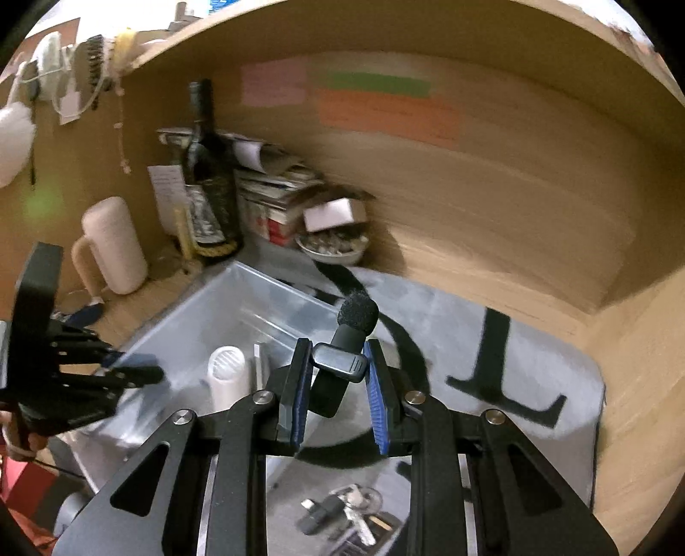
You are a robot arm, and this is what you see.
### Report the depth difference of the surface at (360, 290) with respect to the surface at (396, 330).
Looks like 5.3 centimeters.

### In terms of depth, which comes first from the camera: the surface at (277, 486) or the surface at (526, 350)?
Looks like the surface at (277, 486).

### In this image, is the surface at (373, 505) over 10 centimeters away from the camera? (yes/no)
yes

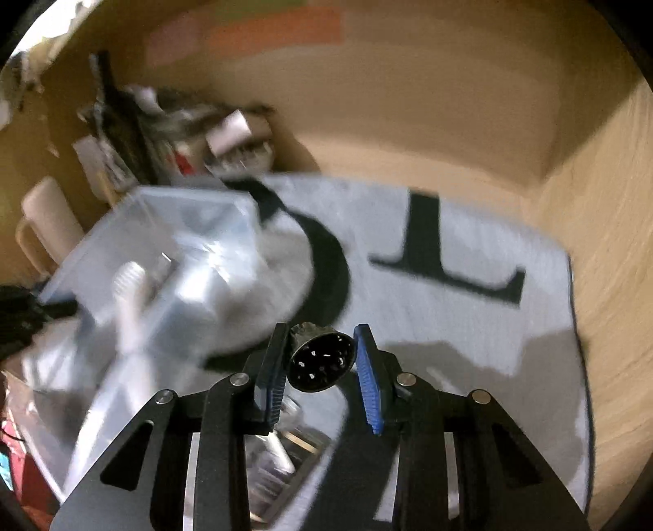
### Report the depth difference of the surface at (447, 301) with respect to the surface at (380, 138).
Looks like -11.8 centimeters.

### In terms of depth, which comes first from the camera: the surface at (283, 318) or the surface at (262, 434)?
Looks like the surface at (262, 434).

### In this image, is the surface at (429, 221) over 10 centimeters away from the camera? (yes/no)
yes

